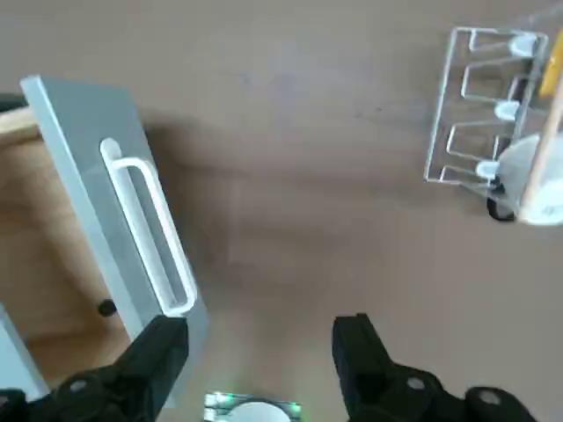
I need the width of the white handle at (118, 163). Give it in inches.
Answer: 1.5
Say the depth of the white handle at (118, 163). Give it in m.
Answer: 0.309
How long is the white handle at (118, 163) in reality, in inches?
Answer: 6.5
